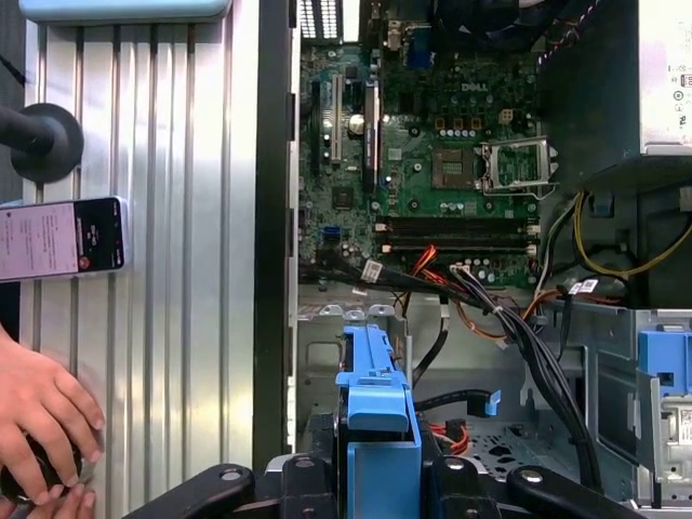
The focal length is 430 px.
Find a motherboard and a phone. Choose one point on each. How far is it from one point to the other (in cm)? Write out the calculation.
Motherboard: pixel (424, 151), depth ≈ 43.1 cm
Phone: pixel (76, 237), depth ≈ 43.8 cm
Gap in the image plane ≈ 36.6 cm
Depth gap = 43.8 - 43.1 = 0.7 cm
Straight-line distance = √(gap in the image plane² + depth gap²) = √(36.6² + 0.7²) = 36.6 cm
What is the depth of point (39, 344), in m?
0.445
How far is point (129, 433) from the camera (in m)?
0.443
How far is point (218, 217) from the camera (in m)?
0.447
